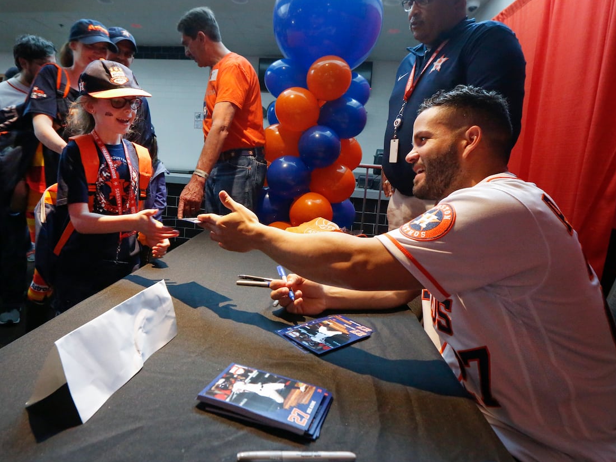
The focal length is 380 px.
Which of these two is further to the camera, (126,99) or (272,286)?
(126,99)

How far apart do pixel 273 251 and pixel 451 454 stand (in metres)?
0.59

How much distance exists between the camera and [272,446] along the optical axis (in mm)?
570

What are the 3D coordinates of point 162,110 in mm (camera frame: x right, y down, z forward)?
(-3195, -2642, 8386)

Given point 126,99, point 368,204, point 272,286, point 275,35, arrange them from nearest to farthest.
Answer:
point 272,286
point 126,99
point 275,35
point 368,204

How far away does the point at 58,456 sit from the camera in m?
0.52

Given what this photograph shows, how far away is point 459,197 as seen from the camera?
83cm

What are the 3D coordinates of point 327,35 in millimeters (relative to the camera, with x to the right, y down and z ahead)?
(132, -1311, 2559)

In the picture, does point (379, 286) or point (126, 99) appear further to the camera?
point (126, 99)

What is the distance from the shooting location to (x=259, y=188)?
265cm

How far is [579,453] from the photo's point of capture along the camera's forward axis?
0.73 m

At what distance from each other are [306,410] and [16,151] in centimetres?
241

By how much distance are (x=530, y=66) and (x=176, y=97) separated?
7120 millimetres

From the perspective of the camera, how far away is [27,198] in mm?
2378

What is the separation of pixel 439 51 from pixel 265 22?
16.4ft

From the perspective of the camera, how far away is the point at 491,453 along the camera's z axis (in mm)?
583

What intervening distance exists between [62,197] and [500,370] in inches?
54.0

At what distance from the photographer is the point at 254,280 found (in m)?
1.35

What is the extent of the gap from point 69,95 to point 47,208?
0.97 m

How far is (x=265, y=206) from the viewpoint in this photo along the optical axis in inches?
113

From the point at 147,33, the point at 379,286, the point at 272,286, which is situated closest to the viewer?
the point at 379,286

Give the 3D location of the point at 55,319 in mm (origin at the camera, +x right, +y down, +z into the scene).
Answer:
(-587, 206, 891)

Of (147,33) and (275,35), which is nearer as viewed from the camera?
(275,35)
